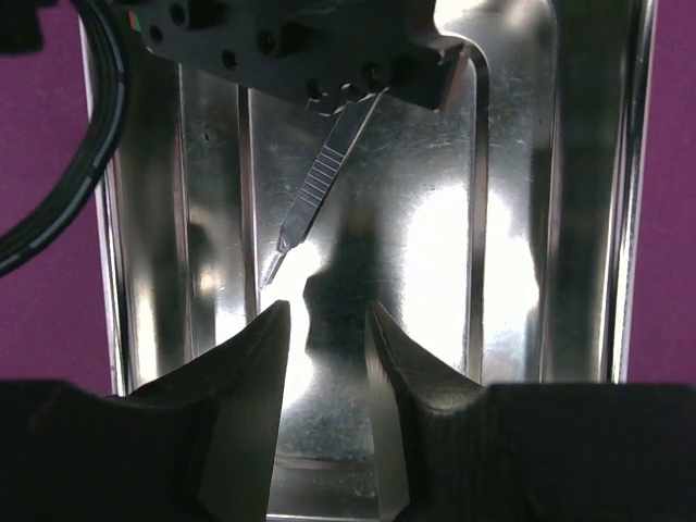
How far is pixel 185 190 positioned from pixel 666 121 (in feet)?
0.600

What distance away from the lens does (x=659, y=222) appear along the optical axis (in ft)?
0.518

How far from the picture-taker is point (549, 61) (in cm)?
15.1

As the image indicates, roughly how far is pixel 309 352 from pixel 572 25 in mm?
154

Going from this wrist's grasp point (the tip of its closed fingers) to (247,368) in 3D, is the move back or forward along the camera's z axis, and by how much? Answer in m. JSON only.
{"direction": "back", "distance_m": 0.061}

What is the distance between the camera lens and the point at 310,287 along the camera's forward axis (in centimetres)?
17.1

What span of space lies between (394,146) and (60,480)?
145 mm

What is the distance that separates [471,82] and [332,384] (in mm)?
130

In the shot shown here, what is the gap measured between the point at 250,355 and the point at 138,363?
0.071m

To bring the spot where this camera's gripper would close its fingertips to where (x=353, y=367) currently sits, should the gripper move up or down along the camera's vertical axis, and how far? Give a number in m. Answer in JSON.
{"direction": "down", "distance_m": 0.025}

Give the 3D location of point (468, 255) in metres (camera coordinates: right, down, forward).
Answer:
(0.048, -0.001, 0.164)

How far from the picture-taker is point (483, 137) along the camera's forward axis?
158mm

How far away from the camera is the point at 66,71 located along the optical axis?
0.166 metres

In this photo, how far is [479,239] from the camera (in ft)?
0.533

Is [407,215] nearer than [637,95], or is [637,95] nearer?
[637,95]

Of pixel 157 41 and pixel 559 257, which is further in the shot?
pixel 559 257

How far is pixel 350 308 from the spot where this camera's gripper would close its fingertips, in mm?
23

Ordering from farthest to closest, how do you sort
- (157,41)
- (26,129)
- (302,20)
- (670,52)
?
(26,129)
(670,52)
(157,41)
(302,20)

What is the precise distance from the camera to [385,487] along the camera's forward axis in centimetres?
8.7

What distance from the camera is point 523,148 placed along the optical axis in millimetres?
157

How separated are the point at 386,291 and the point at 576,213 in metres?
0.076

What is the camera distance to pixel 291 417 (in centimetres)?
17.9

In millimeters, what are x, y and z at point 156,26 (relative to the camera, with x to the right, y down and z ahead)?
(-38, -47, 85)

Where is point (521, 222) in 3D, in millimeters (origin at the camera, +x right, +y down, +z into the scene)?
(67, -14, 161)

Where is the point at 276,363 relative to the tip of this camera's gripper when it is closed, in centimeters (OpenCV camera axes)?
(-1.3, 1.1, -2.6)

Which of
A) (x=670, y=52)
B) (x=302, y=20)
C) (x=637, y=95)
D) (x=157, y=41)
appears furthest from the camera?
(x=670, y=52)

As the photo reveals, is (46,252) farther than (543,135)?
Yes
